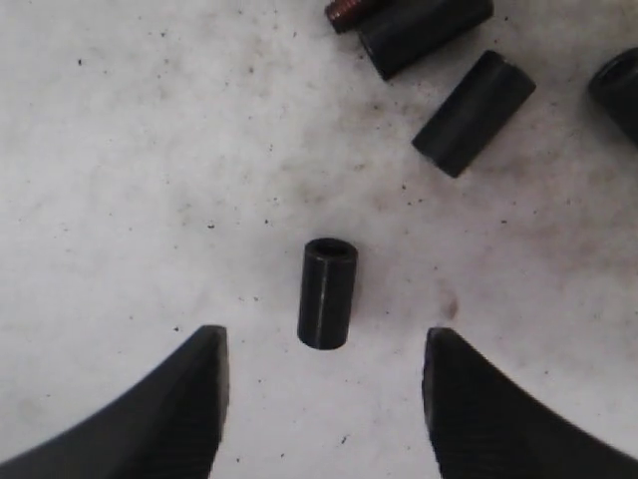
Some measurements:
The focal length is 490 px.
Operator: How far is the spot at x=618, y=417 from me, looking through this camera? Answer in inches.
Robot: roughly 7.5 inches
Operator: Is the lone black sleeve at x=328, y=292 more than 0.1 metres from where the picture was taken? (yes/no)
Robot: yes
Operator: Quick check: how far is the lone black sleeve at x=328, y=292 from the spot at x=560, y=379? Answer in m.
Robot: roughly 0.098 metres
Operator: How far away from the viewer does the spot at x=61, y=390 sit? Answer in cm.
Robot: roughly 19.5 centimetres
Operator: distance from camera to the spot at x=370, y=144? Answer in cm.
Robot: roughly 15.7 centimetres
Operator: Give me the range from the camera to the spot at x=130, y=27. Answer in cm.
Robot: roughly 14.7 centimetres
